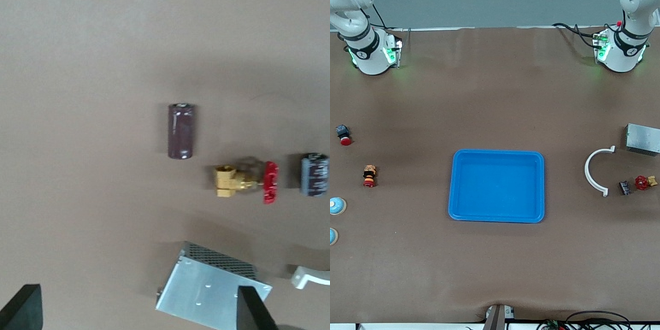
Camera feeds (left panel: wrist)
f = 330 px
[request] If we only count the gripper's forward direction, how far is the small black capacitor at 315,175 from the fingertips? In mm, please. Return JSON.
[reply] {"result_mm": 227}
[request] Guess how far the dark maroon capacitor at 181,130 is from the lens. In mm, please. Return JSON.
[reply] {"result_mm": 379}
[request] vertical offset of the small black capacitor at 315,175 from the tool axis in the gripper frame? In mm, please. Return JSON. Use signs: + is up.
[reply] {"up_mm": 46}
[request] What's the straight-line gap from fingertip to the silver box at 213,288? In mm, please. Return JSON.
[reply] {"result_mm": 301}
